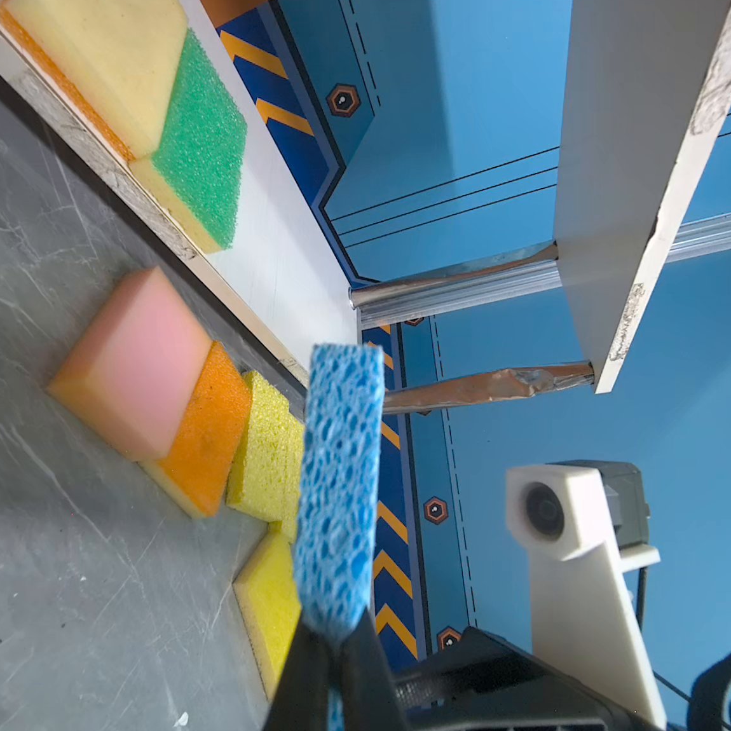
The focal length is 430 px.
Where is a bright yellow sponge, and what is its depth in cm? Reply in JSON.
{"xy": [262, 485], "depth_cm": 39.8}
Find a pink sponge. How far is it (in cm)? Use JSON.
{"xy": [127, 376], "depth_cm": 24.8}
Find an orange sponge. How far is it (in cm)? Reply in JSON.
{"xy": [191, 474], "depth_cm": 30.1}
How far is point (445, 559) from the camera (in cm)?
75.1
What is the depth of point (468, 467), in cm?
79.6
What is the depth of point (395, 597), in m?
0.754
